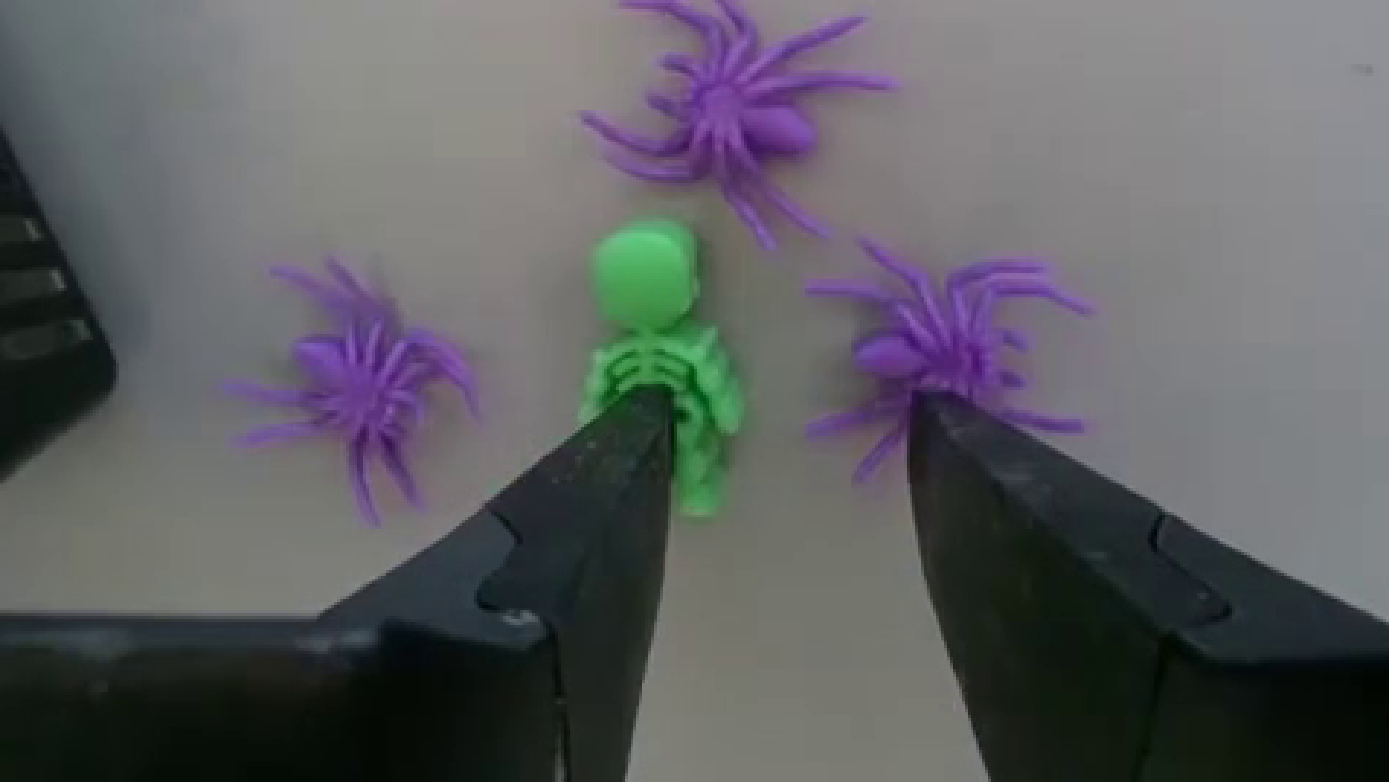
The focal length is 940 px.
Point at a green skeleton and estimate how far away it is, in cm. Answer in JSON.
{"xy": [669, 353], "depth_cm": 11.4}
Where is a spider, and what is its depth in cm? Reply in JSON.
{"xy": [733, 111], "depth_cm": 11.1}
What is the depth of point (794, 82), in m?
0.11
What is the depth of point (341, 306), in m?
0.13
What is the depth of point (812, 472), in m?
0.12
